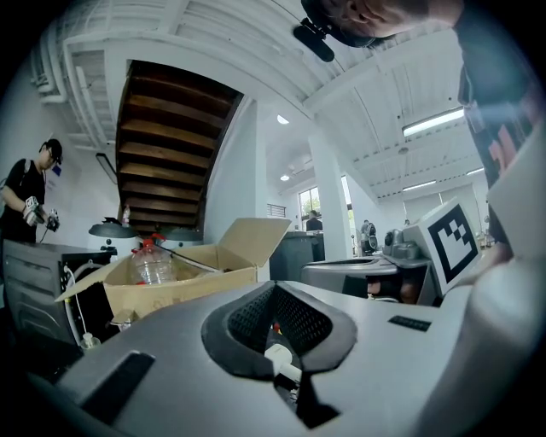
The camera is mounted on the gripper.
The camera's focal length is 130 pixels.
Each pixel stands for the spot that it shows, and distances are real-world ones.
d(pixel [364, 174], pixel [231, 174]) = 3.75 metres
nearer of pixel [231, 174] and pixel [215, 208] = pixel [231, 174]
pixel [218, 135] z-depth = 1.43 metres
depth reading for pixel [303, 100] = 1.33 metres
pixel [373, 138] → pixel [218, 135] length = 2.72 metres
